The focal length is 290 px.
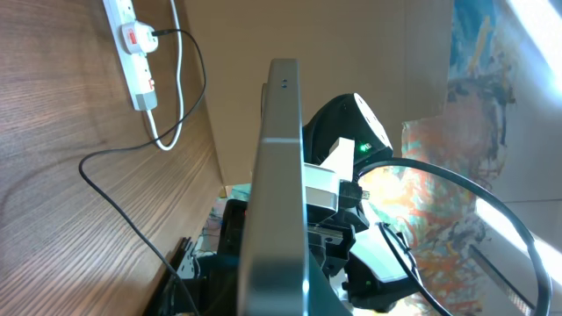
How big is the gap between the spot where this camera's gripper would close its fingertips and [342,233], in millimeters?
141

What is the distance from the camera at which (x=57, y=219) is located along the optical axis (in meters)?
0.341

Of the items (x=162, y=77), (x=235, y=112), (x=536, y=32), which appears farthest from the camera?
(x=536, y=32)

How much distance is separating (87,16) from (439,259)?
3.499 metres

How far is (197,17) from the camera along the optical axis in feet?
2.791

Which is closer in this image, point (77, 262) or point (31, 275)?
point (31, 275)

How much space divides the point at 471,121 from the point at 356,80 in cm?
225.4

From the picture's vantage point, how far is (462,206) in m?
2.755

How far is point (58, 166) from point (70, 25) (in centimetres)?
20.0

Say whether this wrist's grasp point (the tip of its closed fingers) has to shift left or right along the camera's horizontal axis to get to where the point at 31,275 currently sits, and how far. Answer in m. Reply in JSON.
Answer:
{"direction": "left", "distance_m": 0.268}

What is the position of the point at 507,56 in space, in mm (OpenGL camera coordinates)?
(1925, 869, -2393)

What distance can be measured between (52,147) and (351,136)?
0.354 meters

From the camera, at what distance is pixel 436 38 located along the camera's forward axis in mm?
843

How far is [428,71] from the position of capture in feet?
2.894

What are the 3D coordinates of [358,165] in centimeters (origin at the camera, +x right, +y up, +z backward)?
(6.8, -0.6, -25.2)

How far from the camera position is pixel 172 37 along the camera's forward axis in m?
0.725

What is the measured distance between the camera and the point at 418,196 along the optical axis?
2.736 m

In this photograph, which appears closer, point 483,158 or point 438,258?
point 483,158

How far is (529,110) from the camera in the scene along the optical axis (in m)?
2.459

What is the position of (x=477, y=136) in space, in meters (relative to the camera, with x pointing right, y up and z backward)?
(1.801, 0.206, -2.598)

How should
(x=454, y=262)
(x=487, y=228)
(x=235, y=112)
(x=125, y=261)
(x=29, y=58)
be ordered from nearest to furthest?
(x=29, y=58) → (x=125, y=261) → (x=235, y=112) → (x=487, y=228) → (x=454, y=262)

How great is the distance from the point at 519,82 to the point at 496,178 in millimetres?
895

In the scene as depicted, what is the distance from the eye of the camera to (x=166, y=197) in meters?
0.620

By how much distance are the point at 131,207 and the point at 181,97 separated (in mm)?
345

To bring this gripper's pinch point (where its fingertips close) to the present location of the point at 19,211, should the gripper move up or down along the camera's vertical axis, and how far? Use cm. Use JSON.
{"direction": "down", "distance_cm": 2.2}

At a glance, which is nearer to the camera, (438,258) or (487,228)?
(487,228)

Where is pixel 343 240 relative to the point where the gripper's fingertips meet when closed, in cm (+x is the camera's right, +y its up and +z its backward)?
(5.0, -3.1, -12.8)
